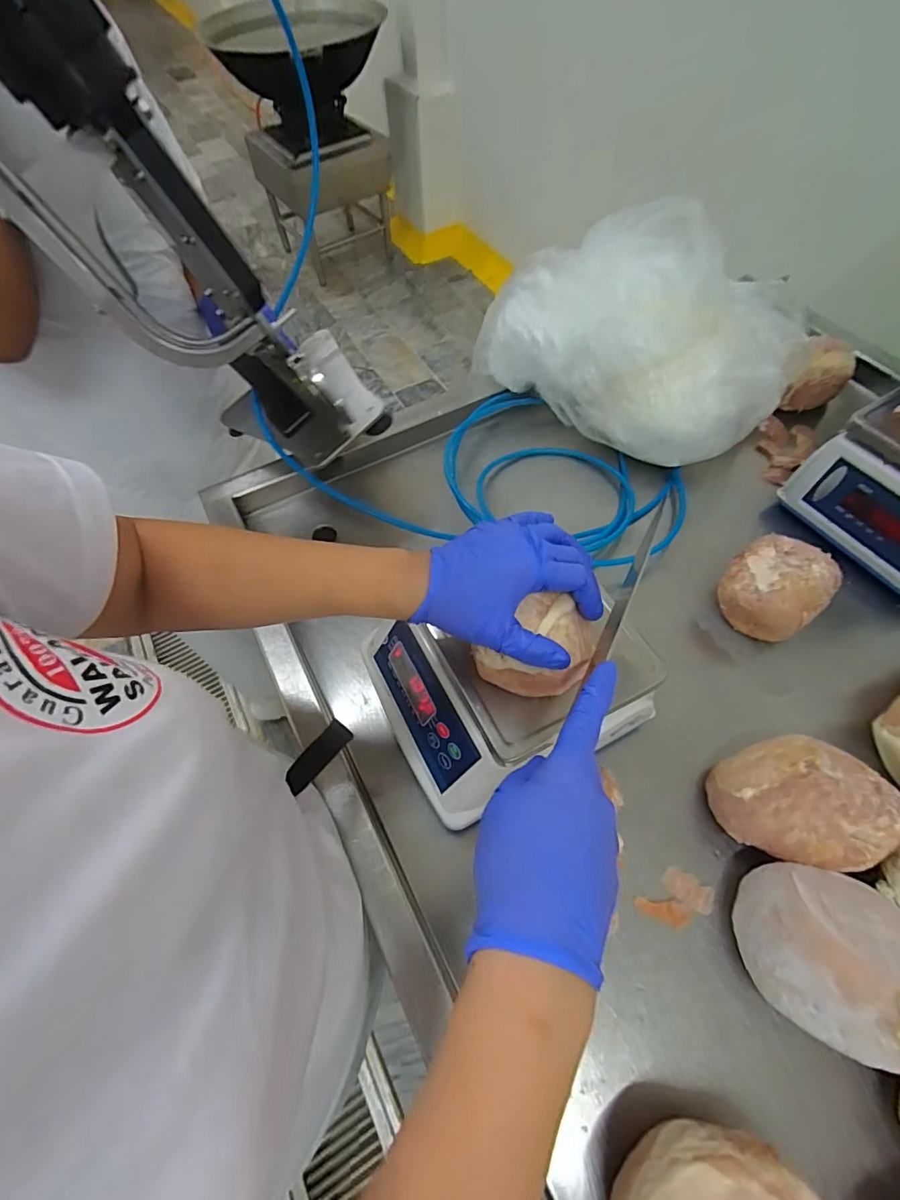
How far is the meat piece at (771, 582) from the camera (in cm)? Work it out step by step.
Edges: (732, 629), (819, 548)
True span ≈ 14.2 cm
Apparent span = sqrt((819 - 732)^2 + (629 - 548)^2) = 119 px
Focal length ≈ 500 px
Depth = focal length * true span / apparent span = 500 * 14.2 / 119 = 59.7 cm
